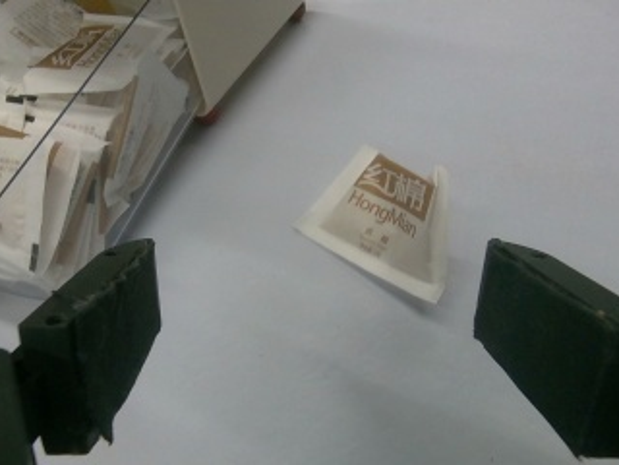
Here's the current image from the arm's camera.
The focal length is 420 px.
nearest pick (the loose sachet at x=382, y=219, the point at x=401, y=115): The loose sachet at x=382, y=219
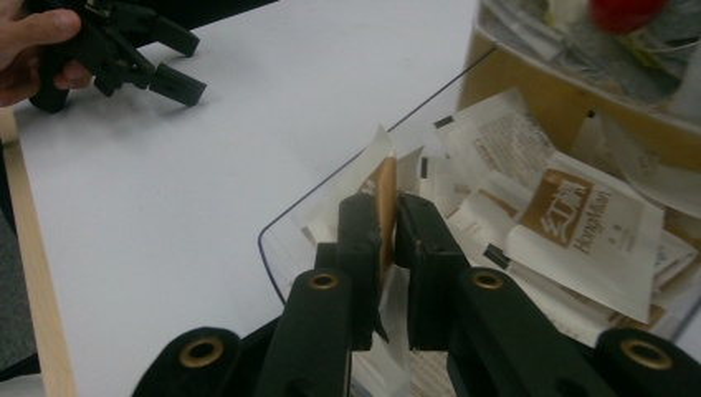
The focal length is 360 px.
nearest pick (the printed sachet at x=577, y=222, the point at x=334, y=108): The printed sachet at x=577, y=222
